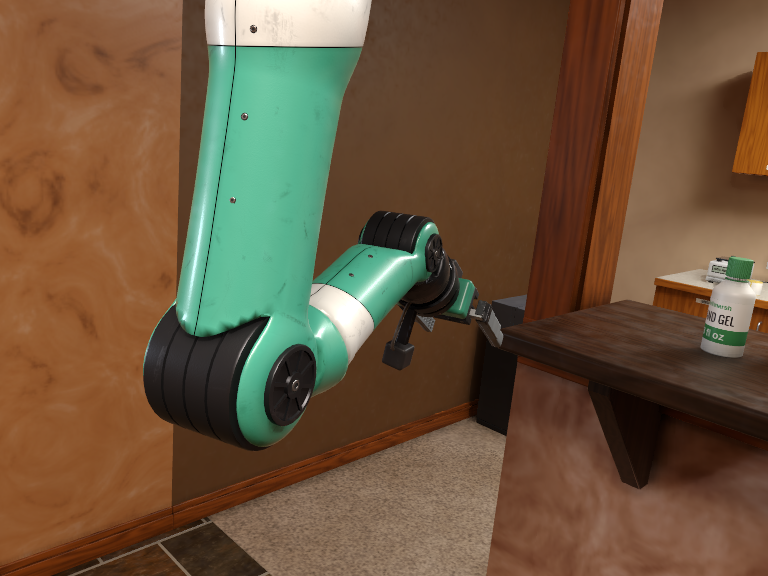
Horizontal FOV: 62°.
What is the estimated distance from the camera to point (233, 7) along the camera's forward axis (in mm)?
343

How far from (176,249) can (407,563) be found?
125.1cm

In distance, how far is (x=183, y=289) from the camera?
0.37 meters

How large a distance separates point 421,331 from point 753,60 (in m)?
2.32

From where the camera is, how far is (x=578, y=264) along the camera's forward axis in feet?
3.72

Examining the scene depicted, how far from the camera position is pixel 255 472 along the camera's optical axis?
7.767 feet

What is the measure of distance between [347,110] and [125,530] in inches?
62.61

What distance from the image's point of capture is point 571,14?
1.10 metres

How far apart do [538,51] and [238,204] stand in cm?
299.6

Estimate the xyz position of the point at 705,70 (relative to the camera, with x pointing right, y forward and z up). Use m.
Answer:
(1.786, 3.547, 1.208)

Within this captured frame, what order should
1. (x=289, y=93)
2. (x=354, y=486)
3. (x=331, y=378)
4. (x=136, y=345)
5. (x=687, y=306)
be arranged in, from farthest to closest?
(x=687, y=306) > (x=354, y=486) > (x=136, y=345) > (x=331, y=378) > (x=289, y=93)

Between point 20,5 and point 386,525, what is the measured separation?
191.9 cm

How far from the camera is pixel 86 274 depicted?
1.77m

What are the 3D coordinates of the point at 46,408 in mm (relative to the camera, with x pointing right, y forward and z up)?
(-939, 1777, -335)

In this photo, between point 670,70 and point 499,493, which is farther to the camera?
point 670,70

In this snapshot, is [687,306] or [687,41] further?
[687,41]

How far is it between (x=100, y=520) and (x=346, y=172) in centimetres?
141.3

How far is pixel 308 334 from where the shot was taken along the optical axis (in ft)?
1.29

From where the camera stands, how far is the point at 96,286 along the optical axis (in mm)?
1800

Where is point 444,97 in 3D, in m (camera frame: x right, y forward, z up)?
(0.250, 2.639, 0.787)

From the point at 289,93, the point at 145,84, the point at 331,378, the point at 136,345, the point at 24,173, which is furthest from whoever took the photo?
the point at 136,345

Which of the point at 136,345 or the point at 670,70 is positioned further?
the point at 670,70

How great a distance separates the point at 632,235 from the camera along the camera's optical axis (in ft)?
12.87
